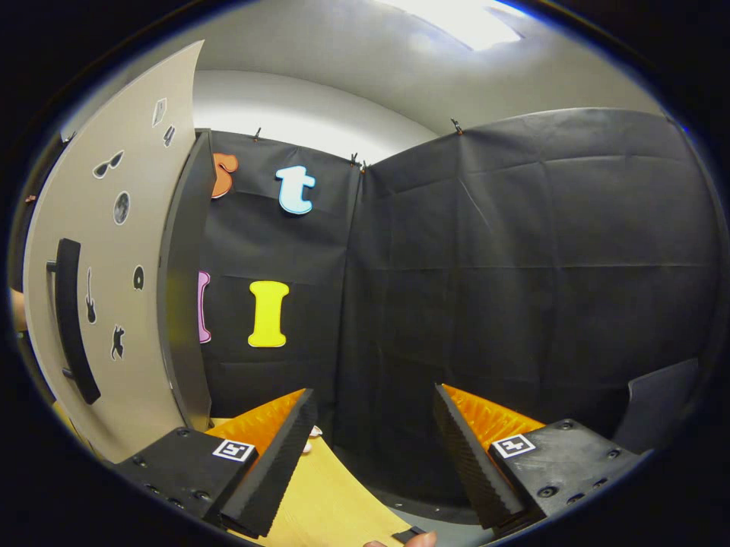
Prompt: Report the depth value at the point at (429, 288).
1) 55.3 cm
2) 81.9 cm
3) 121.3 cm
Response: 2

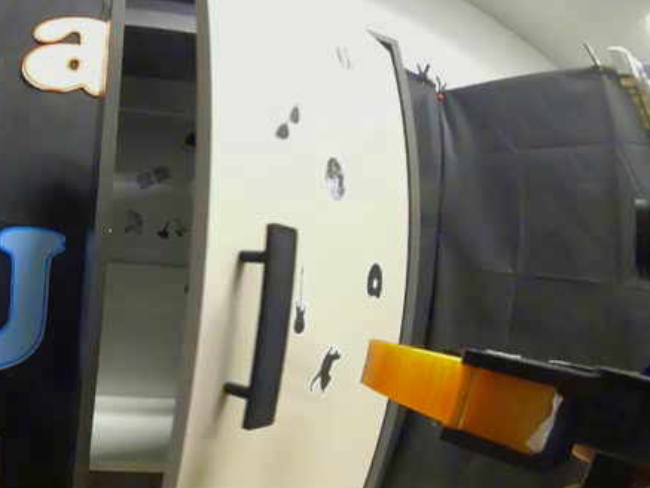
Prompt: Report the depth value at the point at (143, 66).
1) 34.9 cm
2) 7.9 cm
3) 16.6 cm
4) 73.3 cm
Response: 4

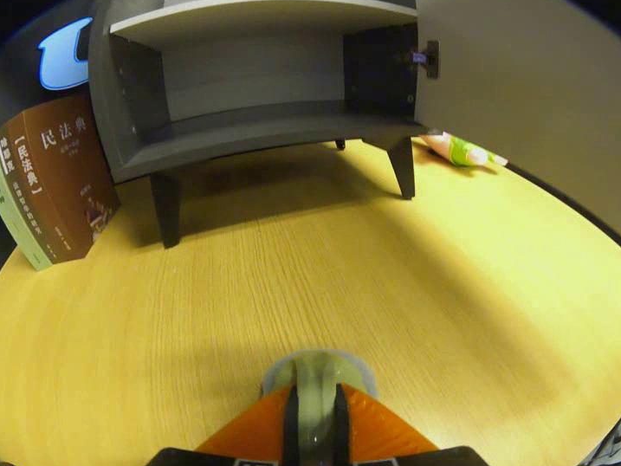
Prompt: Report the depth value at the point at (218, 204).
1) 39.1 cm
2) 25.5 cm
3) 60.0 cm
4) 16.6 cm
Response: 1

